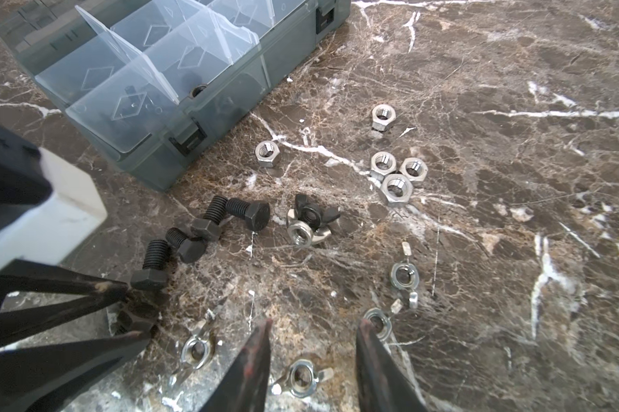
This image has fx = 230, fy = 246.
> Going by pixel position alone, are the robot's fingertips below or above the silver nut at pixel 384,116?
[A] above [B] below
B
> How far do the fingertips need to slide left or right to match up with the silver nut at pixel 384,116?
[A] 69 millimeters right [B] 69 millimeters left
A
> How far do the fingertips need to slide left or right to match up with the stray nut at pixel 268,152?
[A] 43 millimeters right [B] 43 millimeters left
B
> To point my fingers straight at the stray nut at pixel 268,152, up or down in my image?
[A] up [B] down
A
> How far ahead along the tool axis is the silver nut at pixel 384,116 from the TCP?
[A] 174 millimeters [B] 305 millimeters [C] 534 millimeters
A
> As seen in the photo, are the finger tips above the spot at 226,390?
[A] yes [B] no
A
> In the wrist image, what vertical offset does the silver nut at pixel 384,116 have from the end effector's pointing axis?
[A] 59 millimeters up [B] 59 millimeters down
A
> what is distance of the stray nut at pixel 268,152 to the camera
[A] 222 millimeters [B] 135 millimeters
A
